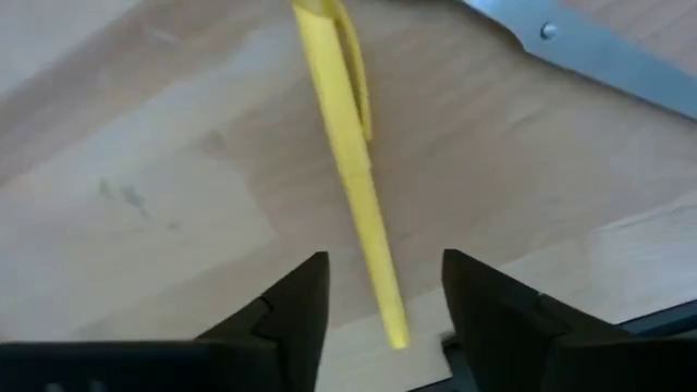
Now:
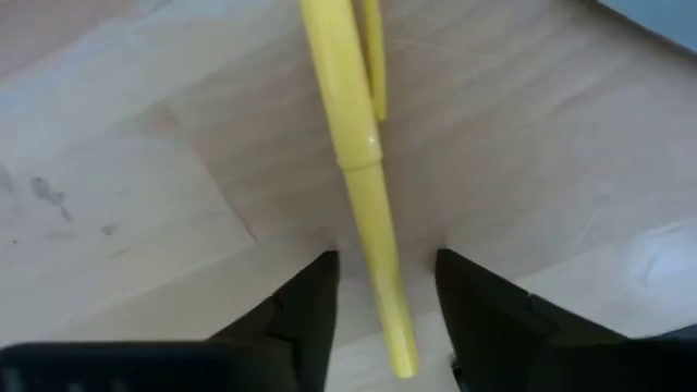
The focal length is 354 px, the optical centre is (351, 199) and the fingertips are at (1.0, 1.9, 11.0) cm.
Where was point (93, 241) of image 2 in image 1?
[160, 231]
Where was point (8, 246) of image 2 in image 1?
[102, 237]
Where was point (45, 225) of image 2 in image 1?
[129, 222]
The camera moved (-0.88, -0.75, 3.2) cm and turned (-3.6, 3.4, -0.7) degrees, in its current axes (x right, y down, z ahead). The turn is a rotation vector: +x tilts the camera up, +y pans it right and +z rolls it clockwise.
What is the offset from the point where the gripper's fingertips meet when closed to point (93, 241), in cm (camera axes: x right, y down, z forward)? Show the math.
Match in image 1: (160, 231)
Lens distortion: small
Without the rotation = (160, 231) rotated by (3.6, -3.4, 0.7) degrees = (132, 207)
Shift in x = 132 - 93 = 39 px
Pixels from centre = 132 - 351 = -219 px
Depth = (focal length × move right - pixels from centre × move ahead) / shift = (354 × (-0.88) - (-219) × 3.2) / 39 = (-311.52 - (-700.8)) / 39 = 389.28 / 39 = 10.0 cm
Right of the camera = (x - centre x) × depth / focal length = (93 - 351) × 10.0 / 354 = -7.3 cm
Down from the camera = (y - centre y) × depth / focal length = (241 - 199) × 10.0 / 354 = 1.2 cm
From the fingertips = (right, down, depth) - fingertips = (-7.3, 1.2, 10.0) - (1.0, 1.9, 11.0) = (-8.3, -0.7, -1.0) cm
Between the fingers? no
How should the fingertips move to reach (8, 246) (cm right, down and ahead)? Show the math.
Match in image 1: (102, 237)
Lens distortion: small
Without the rotation = (102, 237) rotated by (3.6, -3.4, 0.7) degrees = (70, 213)
Shift in x = 70 - 8 = 62 px
Pixels from centre = 70 - 351 = -281 px
Depth = (focal length × move right - pixels from centre × move ahead) / shift = (354 × (-0.88) - (-281) × 3.2) / 62 = (-311.52 - (-899.2)) / 62 = 587.68 / 62 = 9.5 cm
Right of the camera = (x - centre x) × depth / focal length = (8 - 351) × 9.5 / 354 = -9.2 cm
Down from the camera = (y - centre y) × depth / focal length = (246 - 199) × 9.5 / 354 = 1.3 cm
From the fingertips = (right, down, depth) - fingertips = (-9.2, 1.3, 9.5) - (1.0, 1.9, 11.0) = (-10.2, -0.6, -1.5) cm
Between the fingers? no
